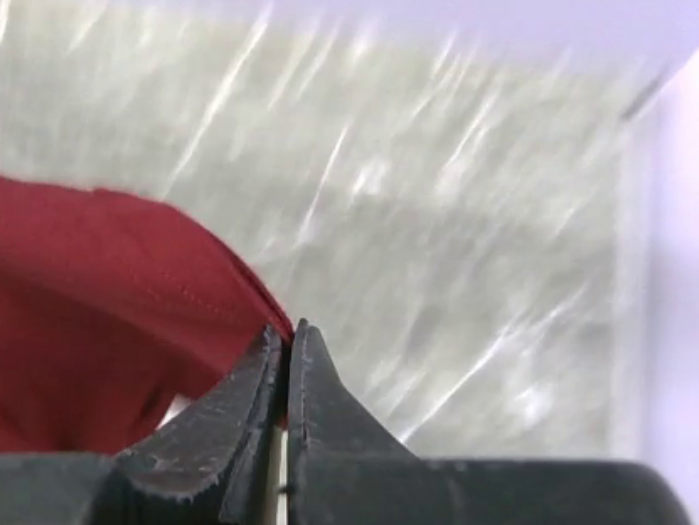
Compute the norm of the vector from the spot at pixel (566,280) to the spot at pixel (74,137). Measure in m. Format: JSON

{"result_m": 0.422}

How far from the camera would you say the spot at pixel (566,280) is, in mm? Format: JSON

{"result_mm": 531}

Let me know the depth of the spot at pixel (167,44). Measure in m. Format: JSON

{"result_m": 0.579}

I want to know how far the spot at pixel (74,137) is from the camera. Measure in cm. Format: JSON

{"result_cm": 54.8}

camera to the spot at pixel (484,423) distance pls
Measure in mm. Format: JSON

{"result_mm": 495}

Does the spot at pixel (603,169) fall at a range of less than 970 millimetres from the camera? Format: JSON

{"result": true}

